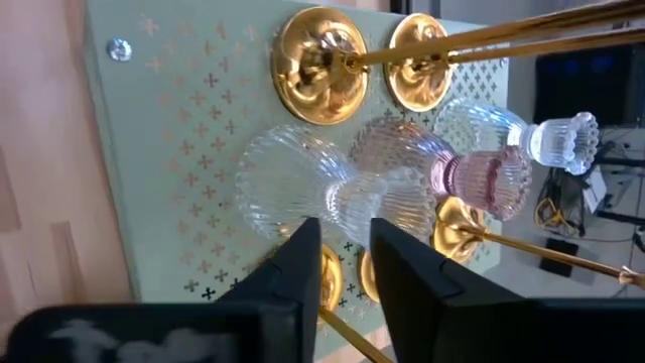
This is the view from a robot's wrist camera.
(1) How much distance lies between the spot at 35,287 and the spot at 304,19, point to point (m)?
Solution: 0.265 meters.
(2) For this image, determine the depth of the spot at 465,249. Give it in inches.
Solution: 11.4 inches.
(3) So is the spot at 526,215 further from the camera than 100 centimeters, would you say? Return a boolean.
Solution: True
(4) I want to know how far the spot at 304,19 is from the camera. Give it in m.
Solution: 0.176 meters.
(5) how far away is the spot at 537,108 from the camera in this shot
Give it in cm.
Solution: 226.2 centimeters.
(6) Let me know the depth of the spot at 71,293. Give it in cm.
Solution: 24.8 centimeters.
